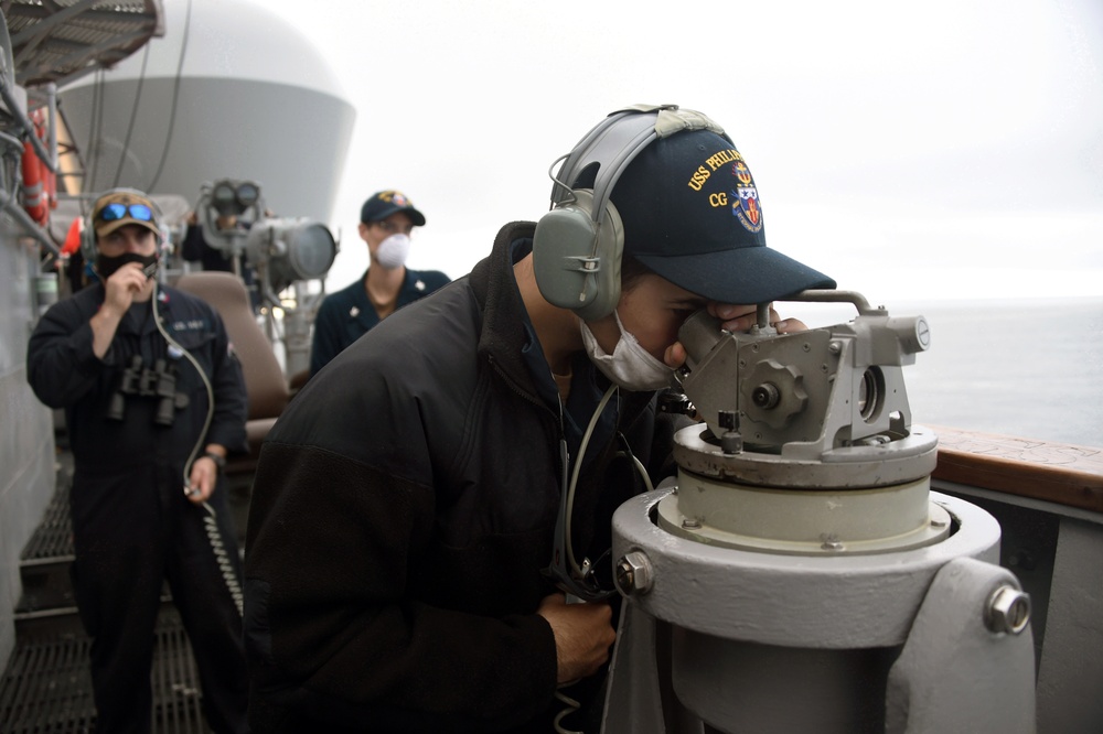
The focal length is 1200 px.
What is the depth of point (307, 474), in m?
0.985
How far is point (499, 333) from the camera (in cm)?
106.0
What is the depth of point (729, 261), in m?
1.020
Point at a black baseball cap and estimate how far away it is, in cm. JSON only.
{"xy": [705, 223], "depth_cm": 102.4}
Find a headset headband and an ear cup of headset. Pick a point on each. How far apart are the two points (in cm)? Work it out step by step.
Headset headband: at (622, 147), depth ≈ 102.9 cm
Ear cup of headset: at (579, 257), depth ≈ 101.1 cm
Offset across the image ≈ 10.3 cm
Depth offset = 102.9 − 101.1 = 1.8 cm
Distance = √(offset across the image² + depth offset²) = √(10.3² + 1.8²) = 10.5 cm
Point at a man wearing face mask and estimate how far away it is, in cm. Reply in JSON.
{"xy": [496, 450], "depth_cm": 105.2}
